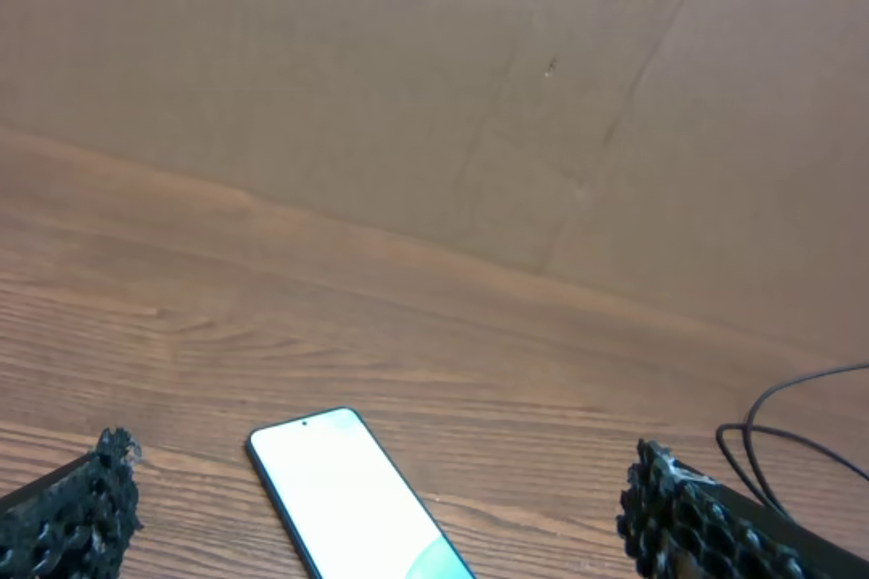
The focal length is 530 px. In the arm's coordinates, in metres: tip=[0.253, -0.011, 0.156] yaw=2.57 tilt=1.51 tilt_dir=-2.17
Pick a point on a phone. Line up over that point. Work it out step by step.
Phone: pixel (366, 533)
Going straight down, the gripper lands: below the picture
Error right in the picture ≈ 0.045 m
Error up in the picture ≈ 0.107 m
Picture right, in the arm's axes = (cos(yaw), sin(yaw)) = (cos(2.57), sin(2.57)) = (-0.841, 0.541)
Picture up, in the arm's axes = (-sin(yaw), cos(yaw)) = (-0.541, -0.841)
Move = error right × picture right + error up × picture up = 0.045 × (-0.841, 0.541) + 0.107 × (-0.541, -0.841) = (-0.096, -0.066) m
New position = tip + move = (0.253, -0.011) + (-0.096, -0.066) = (0.157, -0.077) m
Length of the move = √((-0.096)² + (-0.066)²) = 0.116 m
Lined up before moving (within 0.02 m)? 0.116 ≥ 0.02, so no
